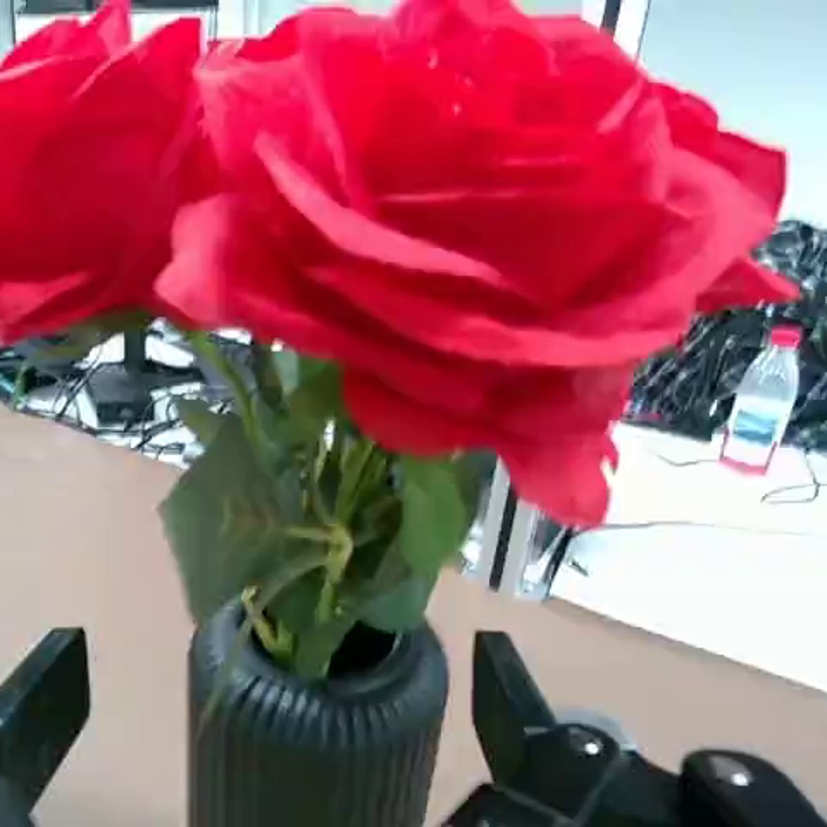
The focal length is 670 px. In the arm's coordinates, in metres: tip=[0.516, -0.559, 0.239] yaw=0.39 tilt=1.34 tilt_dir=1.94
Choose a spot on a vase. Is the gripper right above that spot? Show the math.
Vase: pixel (292, 750)
Spot straight below the gripper: (284, 639)
Offset right in the picture: about 0.004 m
Offset up in the picture: about 0.013 m (measured parallel to the ground, though from here the point appears below the landing spot)
Picture right, in the arm's axes = (cos(yaw), sin(yaw)) = (cos(0.39), sin(0.39)) = (0.925, 0.380)
Picture up, in the arm's axes = (-sin(yaw), cos(yaw)) = (-0.380, 0.925)
Move = offset right * picture right + offset up * picture up = 0.004 * (0.925, 0.380) + 0.013 * (-0.380, 0.925) = (-0.001, 0.014) m
Target = tip + move = (0.516, -0.559) + (-0.001, 0.014) = (0.515, -0.545) m
Length of the move = sqrt((-0.001)^2 + 0.014^2) = 0.014 m
Lined up (within 0.02 m)? 0.014 < 0.02, so yes
